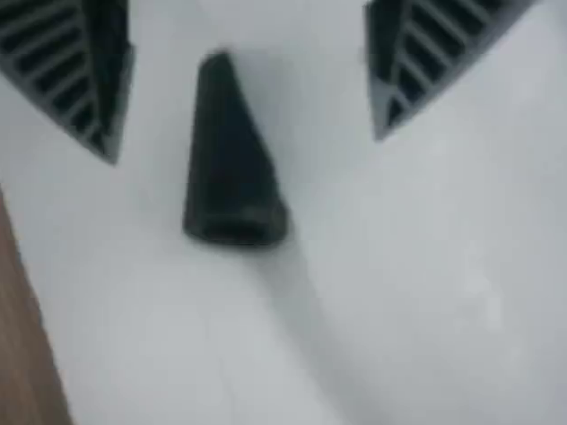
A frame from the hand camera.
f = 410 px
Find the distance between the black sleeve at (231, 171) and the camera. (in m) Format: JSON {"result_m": 0.141}
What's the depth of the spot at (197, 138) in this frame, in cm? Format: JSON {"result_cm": 14.2}
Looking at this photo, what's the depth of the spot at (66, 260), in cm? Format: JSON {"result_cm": 15.5}
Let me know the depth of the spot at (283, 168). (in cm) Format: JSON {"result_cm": 14.9}
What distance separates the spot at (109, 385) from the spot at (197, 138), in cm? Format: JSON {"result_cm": 11.3}
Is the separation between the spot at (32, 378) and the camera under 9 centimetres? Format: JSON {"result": false}
